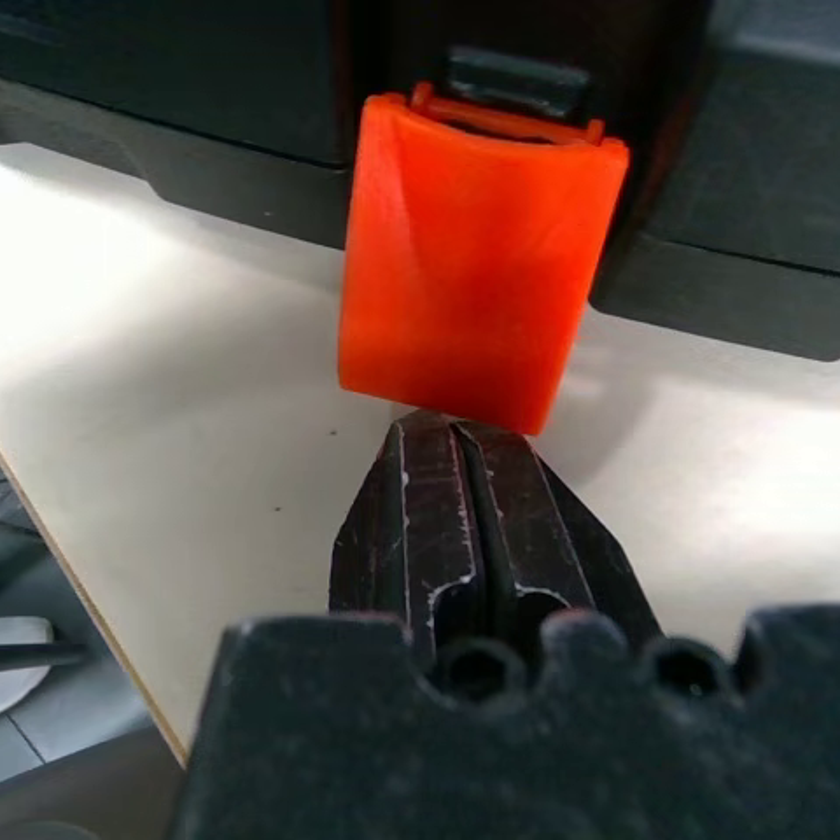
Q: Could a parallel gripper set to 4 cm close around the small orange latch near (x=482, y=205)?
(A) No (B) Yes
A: (B)
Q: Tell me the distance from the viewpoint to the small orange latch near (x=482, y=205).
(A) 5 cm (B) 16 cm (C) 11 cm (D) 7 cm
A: (D)
